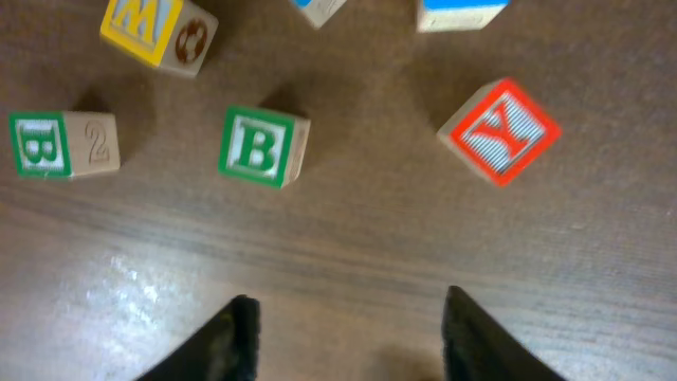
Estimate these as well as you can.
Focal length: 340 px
In a top-to-bottom list of what's in the photo, would the yellow block located at column 125, row 28 be placed ahead of the cube located at column 264, row 133?
Yes.
Which horizontal direction in the camera image points from the cube located at column 264, row 133 toward the yellow block located at column 125, row 28: left or right?
Left.
Would a sideways shift to the camera's right take the gripper toward or away from the yellow block located at column 125, row 28?
Away from.
